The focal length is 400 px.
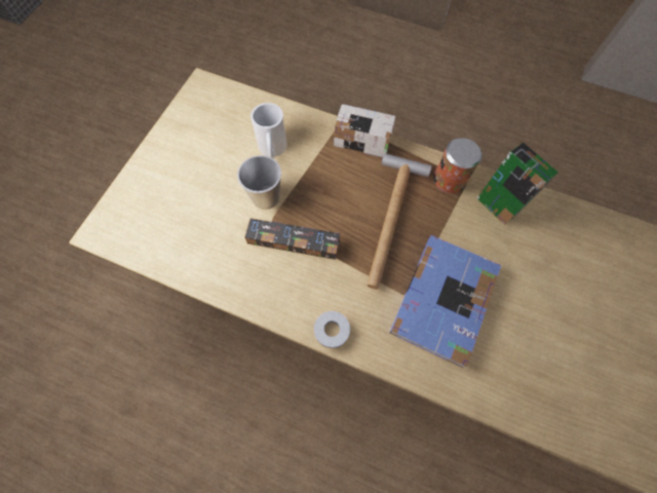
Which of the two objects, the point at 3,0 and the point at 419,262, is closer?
the point at 419,262

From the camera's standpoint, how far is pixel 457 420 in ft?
4.420

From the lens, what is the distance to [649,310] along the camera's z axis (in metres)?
0.809

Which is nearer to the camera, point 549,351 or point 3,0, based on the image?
point 549,351

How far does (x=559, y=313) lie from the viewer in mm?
804

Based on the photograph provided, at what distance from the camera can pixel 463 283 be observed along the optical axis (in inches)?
31.52

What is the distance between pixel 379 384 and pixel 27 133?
72.95 inches

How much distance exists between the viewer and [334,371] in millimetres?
1404

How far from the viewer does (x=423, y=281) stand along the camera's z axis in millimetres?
802

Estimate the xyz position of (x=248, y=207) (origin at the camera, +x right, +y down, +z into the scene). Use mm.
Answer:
(-177, -86, 889)

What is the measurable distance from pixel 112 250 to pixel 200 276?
20.3 centimetres

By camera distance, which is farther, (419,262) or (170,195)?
(170,195)

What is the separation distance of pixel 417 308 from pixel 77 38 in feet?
7.259

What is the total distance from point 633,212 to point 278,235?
160.7 cm

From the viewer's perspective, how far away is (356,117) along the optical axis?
0.897 meters

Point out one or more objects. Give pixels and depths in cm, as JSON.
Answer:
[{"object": "box", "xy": [515, 183], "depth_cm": 77.5}, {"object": "book", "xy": [447, 301], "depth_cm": 78.7}, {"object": "hammer", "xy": [393, 212], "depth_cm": 86.0}]

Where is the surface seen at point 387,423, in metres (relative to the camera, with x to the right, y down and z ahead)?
(0.198, 0.595, 1.342)

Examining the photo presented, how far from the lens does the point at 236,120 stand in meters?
0.981
